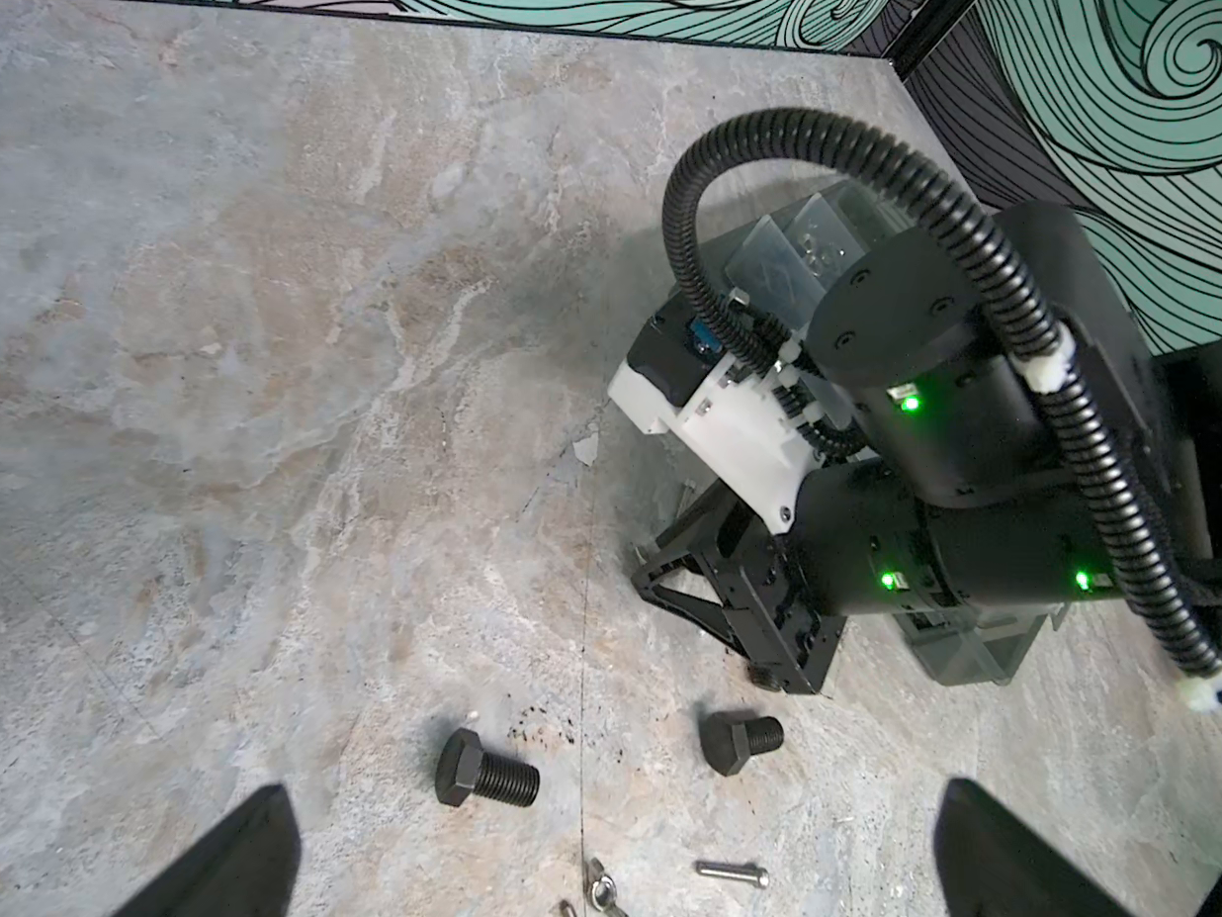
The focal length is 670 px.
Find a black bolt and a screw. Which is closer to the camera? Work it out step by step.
Black bolt: at (470, 773), depth ≈ 26.6 cm
Screw: at (753, 875), depth ≈ 31.3 cm
Depths: 26.6 < 31.3
Answer: black bolt
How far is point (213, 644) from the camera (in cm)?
26.6
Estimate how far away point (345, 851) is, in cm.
25.7
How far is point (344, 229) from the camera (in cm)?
36.9
